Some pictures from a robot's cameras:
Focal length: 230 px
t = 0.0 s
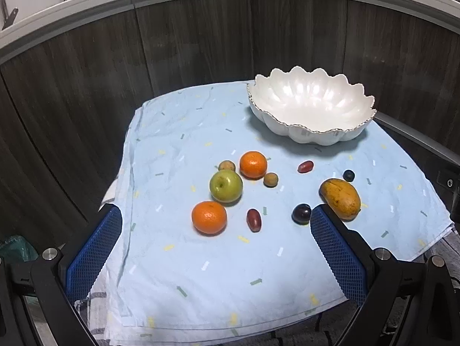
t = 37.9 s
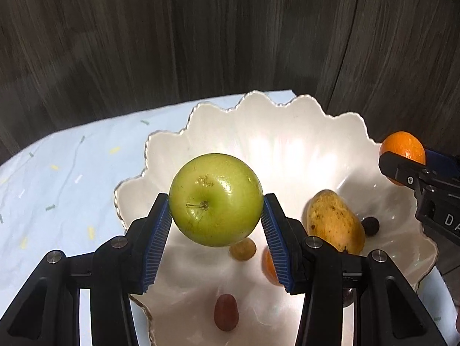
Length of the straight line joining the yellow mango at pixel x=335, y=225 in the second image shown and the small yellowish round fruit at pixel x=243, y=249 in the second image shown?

8.3 cm.

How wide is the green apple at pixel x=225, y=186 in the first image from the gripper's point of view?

4.8 cm.

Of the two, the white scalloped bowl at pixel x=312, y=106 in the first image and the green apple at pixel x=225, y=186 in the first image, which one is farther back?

The white scalloped bowl.

